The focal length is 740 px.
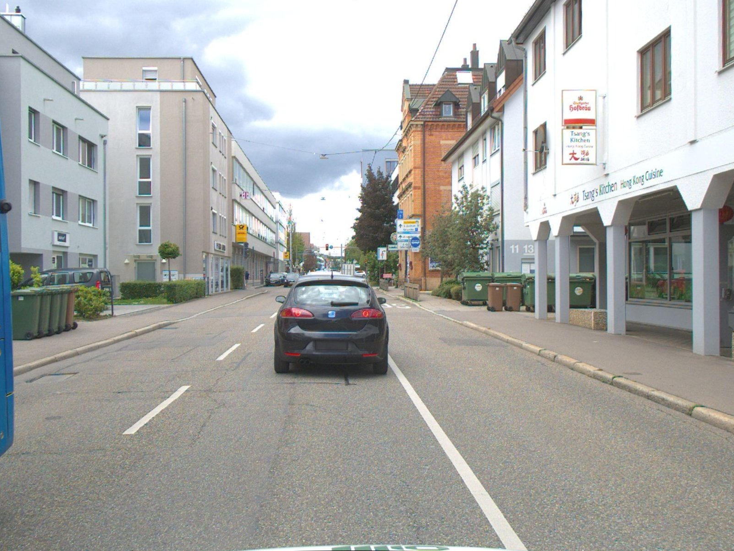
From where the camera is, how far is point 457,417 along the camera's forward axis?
7.97 m

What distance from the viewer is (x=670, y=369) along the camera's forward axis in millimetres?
11278

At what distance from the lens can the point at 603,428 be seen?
751 cm

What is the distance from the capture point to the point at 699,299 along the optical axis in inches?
525

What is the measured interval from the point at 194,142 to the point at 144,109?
3.59 m

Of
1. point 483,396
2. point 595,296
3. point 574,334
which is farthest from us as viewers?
point 595,296

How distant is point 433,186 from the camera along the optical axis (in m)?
53.3

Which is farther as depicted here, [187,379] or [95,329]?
[95,329]

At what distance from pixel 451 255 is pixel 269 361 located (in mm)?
23161

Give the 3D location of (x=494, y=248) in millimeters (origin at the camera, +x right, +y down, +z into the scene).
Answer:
(6196, -1271, 36026)

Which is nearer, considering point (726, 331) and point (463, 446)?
point (463, 446)

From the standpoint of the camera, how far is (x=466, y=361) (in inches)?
514

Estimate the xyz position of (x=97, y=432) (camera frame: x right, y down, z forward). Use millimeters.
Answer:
(-2667, 1479, 7300)

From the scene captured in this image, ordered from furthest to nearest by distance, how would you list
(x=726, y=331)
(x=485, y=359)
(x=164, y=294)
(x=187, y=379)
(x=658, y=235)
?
1. (x=164, y=294)
2. (x=658, y=235)
3. (x=726, y=331)
4. (x=485, y=359)
5. (x=187, y=379)

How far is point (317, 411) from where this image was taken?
818cm

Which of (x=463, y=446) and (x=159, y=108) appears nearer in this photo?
(x=463, y=446)

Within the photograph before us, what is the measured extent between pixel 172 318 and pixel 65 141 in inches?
511

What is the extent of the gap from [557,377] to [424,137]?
143 ft

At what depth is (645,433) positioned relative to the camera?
7332 mm

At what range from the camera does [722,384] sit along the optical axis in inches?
381

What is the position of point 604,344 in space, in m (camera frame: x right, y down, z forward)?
(4.77, 1.31, 15.00)

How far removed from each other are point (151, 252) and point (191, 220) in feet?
9.93

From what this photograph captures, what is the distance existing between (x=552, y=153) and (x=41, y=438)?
19.2m
